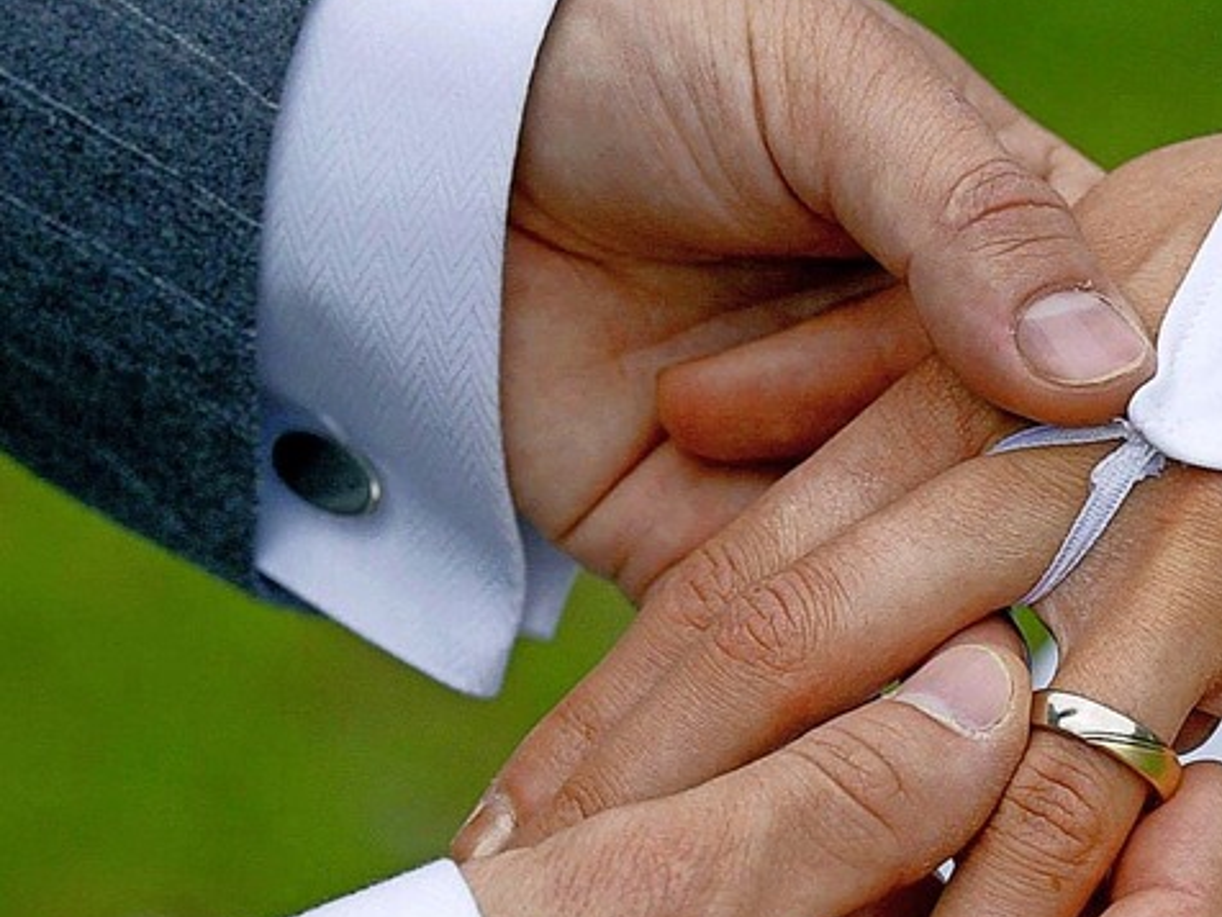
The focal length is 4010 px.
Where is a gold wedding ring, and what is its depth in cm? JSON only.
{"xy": [1110, 735], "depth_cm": 47.6}
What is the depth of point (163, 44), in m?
0.52
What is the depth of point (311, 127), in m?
0.52
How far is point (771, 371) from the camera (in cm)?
53.5
